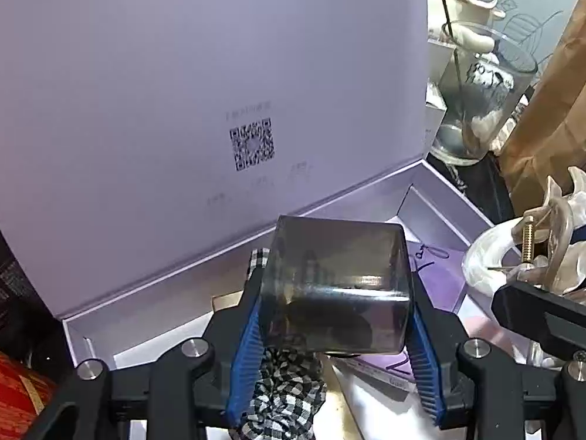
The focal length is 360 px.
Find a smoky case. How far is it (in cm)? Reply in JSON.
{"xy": [333, 286], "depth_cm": 9.4}
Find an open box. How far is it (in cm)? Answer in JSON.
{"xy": [426, 200], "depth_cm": 22.7}
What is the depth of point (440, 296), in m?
0.185
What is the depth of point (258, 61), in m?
0.132
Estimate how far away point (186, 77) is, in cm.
11.7
